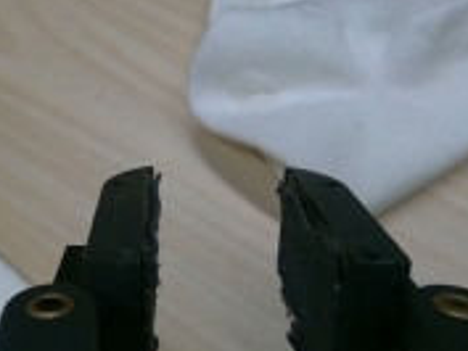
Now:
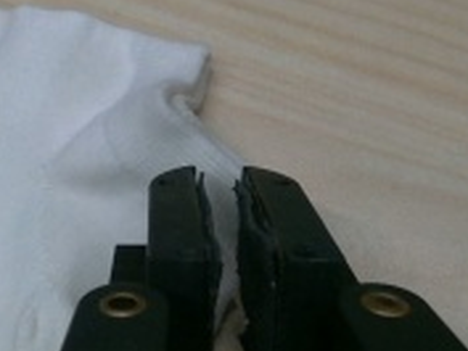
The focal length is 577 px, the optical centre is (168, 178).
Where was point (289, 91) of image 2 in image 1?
out of view
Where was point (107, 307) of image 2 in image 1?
on the gripper
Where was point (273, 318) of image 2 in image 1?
on the gripper
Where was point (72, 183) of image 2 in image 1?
hidden
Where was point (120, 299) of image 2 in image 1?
on the gripper
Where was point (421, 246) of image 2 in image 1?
out of view
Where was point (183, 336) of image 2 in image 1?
on the gripper
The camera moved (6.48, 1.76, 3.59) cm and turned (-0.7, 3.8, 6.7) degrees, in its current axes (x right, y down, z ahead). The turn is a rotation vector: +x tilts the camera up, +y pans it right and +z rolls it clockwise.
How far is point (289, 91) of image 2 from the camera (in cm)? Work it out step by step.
Same point in image 1: out of view, so can't triangulate
Estimated depth ~ 13.5 cm
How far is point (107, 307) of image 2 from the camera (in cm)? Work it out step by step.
Same point in image 1: it moves with the camera, so can't triangulate
Estimated depth ~ 7.0 cm
